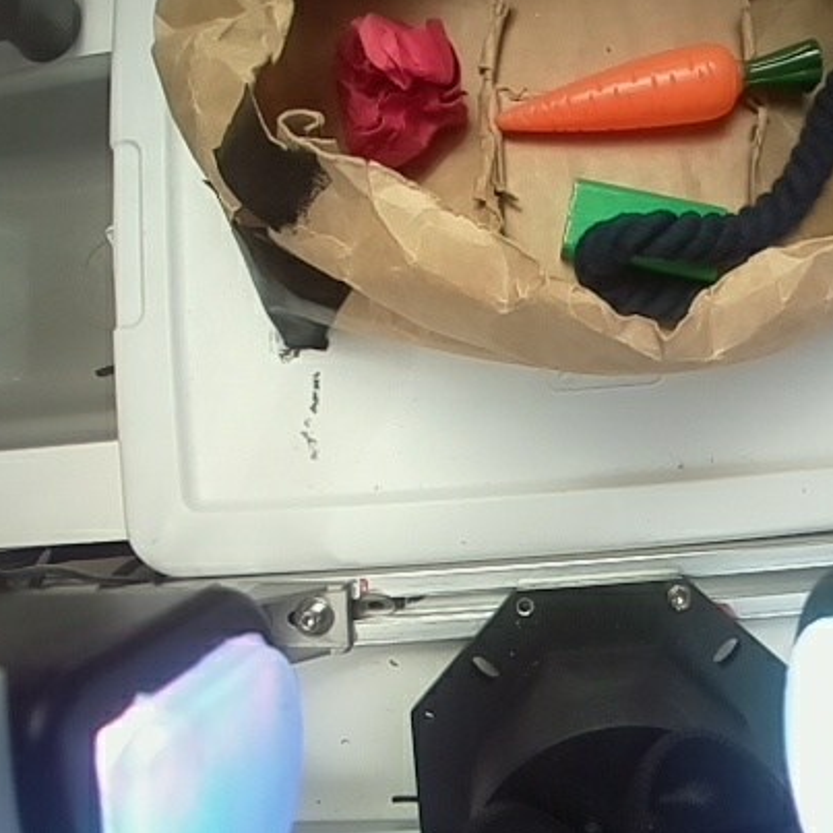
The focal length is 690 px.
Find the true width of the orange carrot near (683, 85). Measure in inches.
Looks like 1 inch.
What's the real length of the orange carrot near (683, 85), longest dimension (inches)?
It's 4 inches long.
